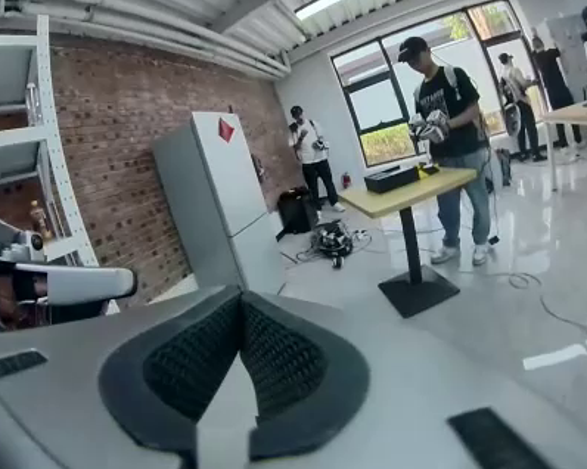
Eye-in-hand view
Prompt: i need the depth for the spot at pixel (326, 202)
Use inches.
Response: 151.1 in

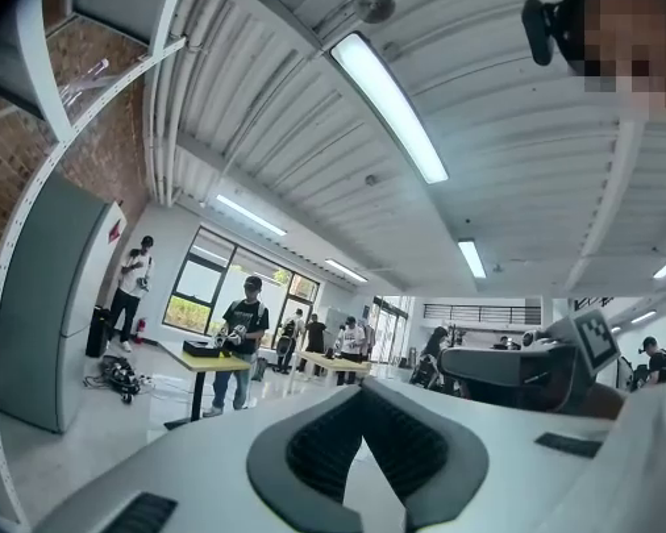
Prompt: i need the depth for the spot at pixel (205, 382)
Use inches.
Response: 94.4 in

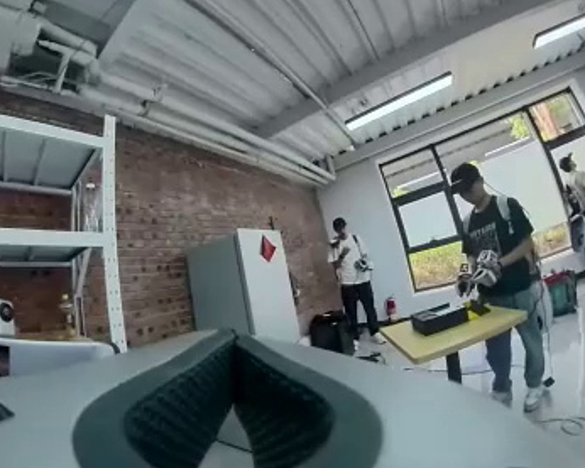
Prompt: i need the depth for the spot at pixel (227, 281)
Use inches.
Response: 62.5 in

